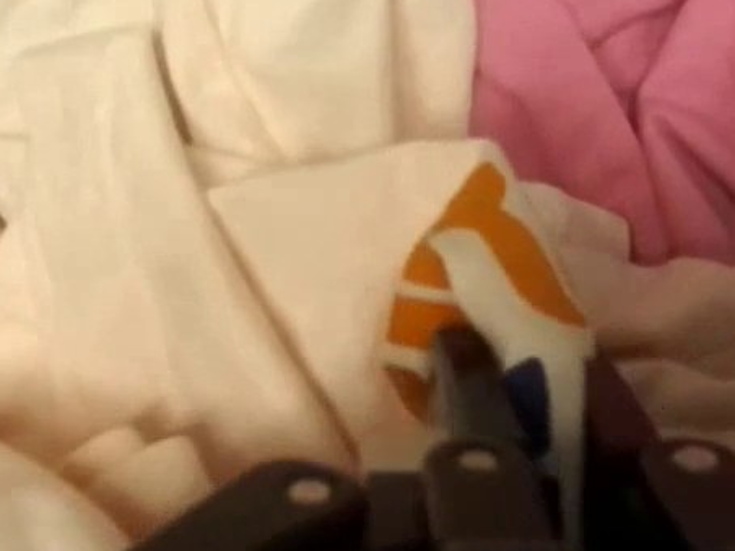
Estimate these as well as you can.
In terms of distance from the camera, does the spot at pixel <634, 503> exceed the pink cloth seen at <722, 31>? no
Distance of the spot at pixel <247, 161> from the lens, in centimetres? approx. 20.9 cm
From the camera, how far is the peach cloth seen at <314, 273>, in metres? approx. 0.197 m
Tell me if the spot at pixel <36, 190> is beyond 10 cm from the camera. yes
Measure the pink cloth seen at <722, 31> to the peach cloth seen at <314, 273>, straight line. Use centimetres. approx. 8.9 cm
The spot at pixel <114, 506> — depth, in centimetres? approx. 19.2 cm
